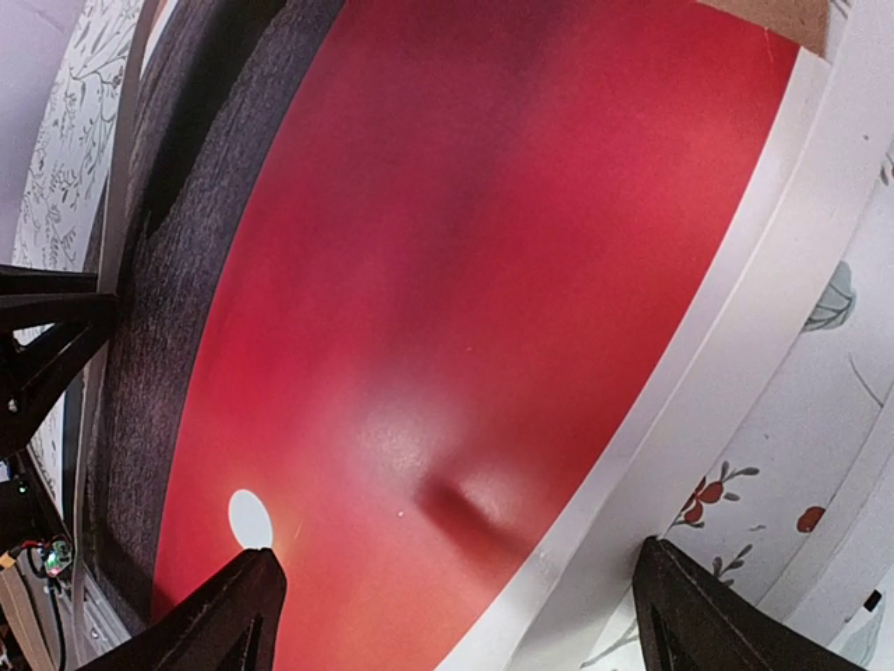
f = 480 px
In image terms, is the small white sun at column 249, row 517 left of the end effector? yes
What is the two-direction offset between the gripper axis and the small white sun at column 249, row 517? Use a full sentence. To line the gripper up with the small white sun at column 249, row 517 in its own frame, it should move 7.2 centimetres left and 3.6 centimetres down.
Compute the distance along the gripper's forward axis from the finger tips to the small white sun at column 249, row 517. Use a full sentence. Along the tool axis, the small white sun at column 249, row 517 sits beyond the tool tip by 4.6 centimetres.
